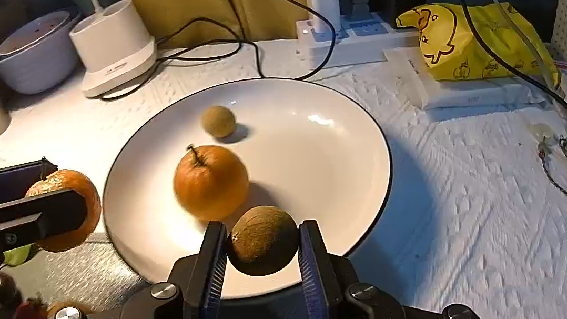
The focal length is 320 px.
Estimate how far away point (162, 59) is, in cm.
36.3
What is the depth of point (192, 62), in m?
0.362
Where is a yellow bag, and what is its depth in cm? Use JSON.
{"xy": [454, 56], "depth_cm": 20.9}
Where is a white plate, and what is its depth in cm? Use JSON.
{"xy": [316, 155], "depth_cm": 21.2}
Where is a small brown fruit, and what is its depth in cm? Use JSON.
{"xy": [264, 236], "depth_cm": 11.0}
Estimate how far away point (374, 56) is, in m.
0.293
